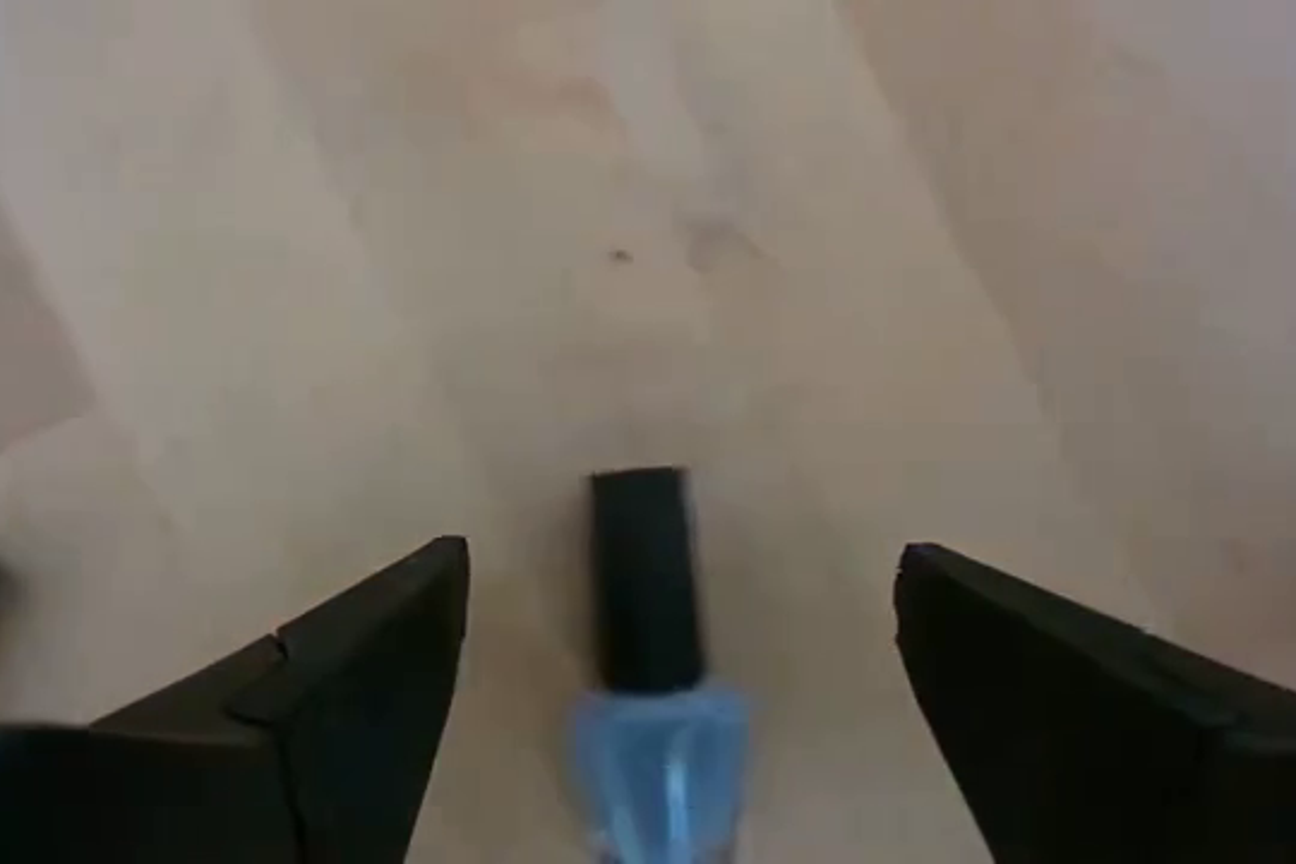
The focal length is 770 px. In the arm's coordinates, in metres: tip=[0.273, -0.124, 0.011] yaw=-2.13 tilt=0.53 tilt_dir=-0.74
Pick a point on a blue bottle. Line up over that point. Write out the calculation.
Blue bottle: at (654, 697)
Going straight down, the gripper lands at: (664, 565)
Error right in the image ≈ -0.002 m
Error up in the image ≈ -0.019 m
Image right, in the arm's axes = (cos(yaw), sin(yaw)) = (cos(-2.13), sin(-2.13)) = (-0.531, -0.848)
Image up, in the arm's axes = (-sin(yaw), cos(yaw)) = (0.848, -0.531)
Move = error right × image right + error up × image up = -0.002 × (-0.531, -0.848) + (-0.019) × (0.848, -0.531) = (-0.015, 0.012) m
Goal = tip + move = (0.273, -0.124) + (-0.015, 0.012) = (0.258, -0.112) m
Distance to move = √((-0.015)² + 0.012²) = 0.019 m
Already lined up (within 0.02 m)? 0.019 < 0.02, so yes
